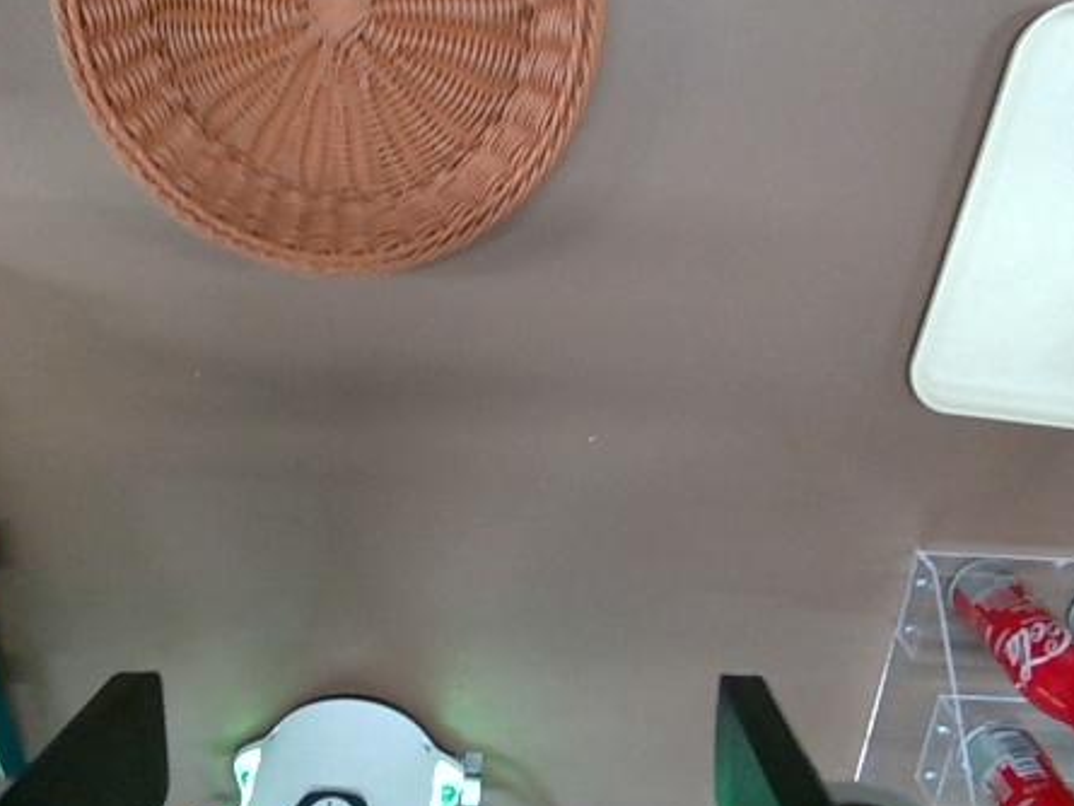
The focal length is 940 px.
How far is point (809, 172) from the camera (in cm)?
58.6
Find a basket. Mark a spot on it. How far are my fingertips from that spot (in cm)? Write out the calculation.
Where the fingertips would meet: pixel (448, 689), depth ≈ 16.3 cm
Basket: pixel (327, 3), depth ≈ 53.3 cm
Ahead = object depth − fingertip depth = 53.3 − 16.3 = 37.0 cm
Right of the fingertips ≈ -9.7 cm
Down from the fingertips ≈ -27.3 cm
Total distance = √(ahead² + right² + down²) = √(37.0² + (-9.7)² + (-27.3)²) = 47.0 cm
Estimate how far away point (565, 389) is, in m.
0.646
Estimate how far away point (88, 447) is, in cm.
66.1
